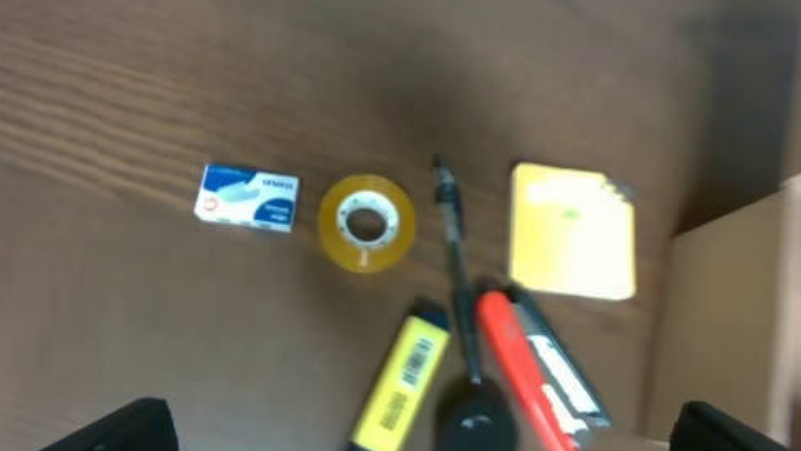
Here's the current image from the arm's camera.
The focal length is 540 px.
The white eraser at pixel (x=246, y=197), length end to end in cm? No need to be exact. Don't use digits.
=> Five centimetres.
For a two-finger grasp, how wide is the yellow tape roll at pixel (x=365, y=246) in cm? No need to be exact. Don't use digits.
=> Five centimetres.
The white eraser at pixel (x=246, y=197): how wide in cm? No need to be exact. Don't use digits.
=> Three centimetres.
